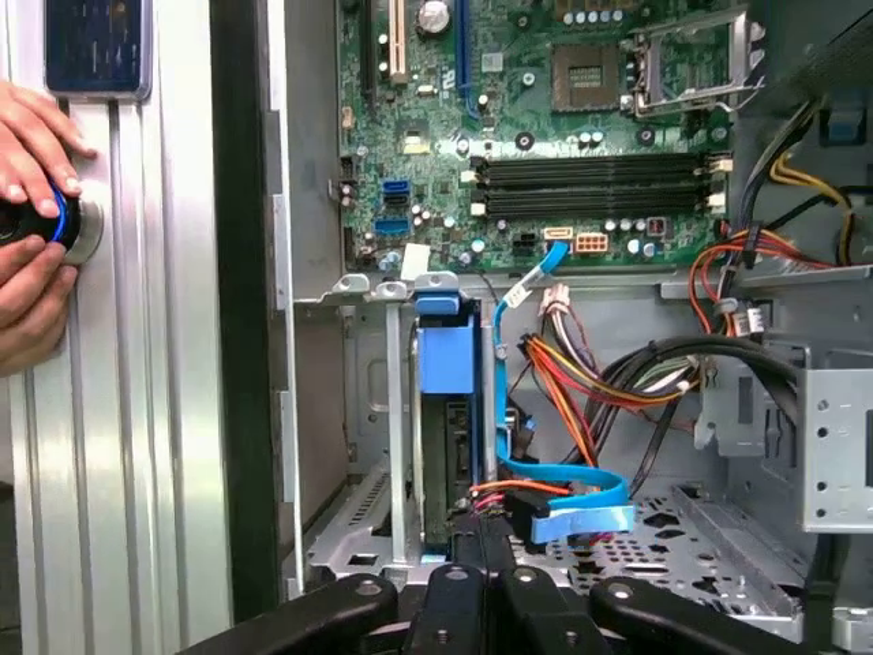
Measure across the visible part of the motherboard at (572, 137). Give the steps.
Real size ~ 24.6 cm
Edge pixels: (340, 137), (730, 137)
Size in pixels = 730 - 340 = 390 px
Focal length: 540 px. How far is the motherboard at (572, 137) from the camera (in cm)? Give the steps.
Depth = focal length * real size / size in pixels = 540 * 24.6 / 390 = 34.1 cm
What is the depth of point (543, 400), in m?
0.362
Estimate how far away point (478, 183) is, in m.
0.338
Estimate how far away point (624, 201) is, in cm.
33.2
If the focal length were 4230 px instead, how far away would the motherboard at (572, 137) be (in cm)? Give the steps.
Depth = focal length * real size / size in pixels = 4230 * 24.6 / 390 = 266.8 cm
